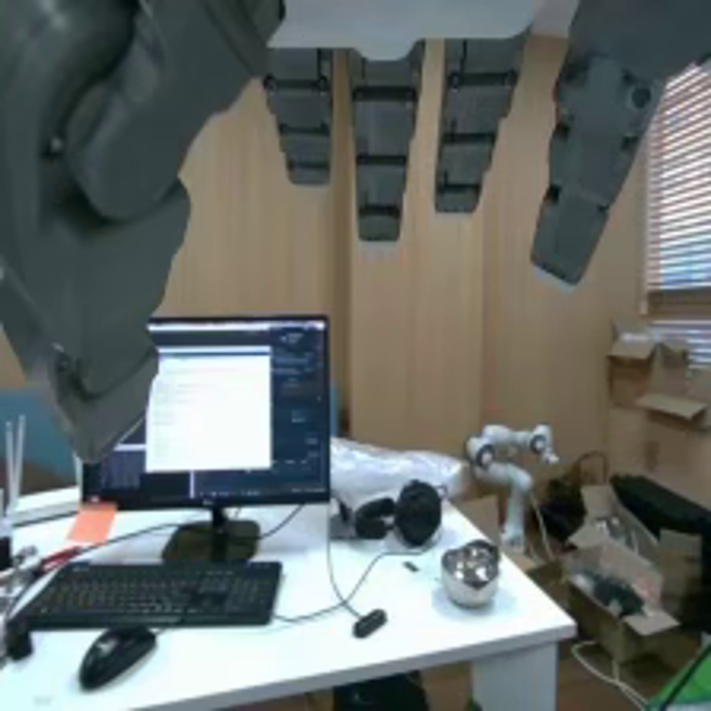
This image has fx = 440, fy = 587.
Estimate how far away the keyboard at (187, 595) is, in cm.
82.2
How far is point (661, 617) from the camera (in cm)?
179.7
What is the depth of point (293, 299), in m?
2.732
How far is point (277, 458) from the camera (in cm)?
99.5
